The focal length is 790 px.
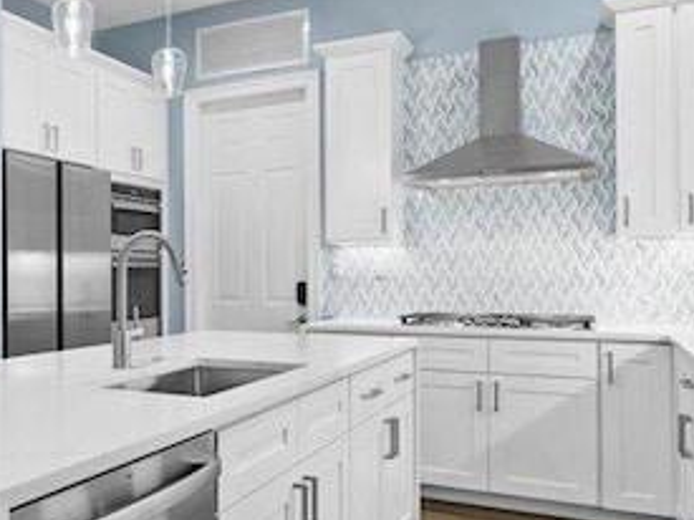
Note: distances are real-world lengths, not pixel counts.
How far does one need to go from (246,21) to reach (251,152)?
86cm

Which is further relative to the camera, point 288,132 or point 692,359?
point 288,132

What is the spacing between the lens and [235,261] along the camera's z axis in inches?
210

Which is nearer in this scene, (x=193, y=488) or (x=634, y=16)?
(x=193, y=488)

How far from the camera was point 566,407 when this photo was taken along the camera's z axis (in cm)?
397

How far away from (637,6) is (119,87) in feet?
9.23

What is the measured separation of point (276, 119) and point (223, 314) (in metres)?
1.36

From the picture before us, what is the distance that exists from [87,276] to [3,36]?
1361mm

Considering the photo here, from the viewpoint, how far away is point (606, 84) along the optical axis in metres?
4.55

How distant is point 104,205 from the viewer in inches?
177

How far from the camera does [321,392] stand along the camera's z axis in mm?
2203

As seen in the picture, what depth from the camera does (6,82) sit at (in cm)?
370

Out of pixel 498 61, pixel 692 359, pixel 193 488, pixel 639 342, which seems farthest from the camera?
pixel 498 61

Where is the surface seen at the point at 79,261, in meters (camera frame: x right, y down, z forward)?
(-1.49, 0.01, 4.19)

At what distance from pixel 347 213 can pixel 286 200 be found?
2.16ft

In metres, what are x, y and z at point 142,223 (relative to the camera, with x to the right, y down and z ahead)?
(-1.35, -0.24, 5.02)

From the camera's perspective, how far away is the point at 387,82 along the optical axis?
4610 mm

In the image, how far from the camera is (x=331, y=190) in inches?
186

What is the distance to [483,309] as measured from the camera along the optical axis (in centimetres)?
473

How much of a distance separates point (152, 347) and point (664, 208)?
2.65m

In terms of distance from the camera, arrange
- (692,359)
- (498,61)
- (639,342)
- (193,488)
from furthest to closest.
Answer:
(498,61) > (639,342) > (692,359) > (193,488)

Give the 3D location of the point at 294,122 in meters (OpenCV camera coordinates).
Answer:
(-0.38, -0.90, 5.22)

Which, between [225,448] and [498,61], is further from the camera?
[498,61]
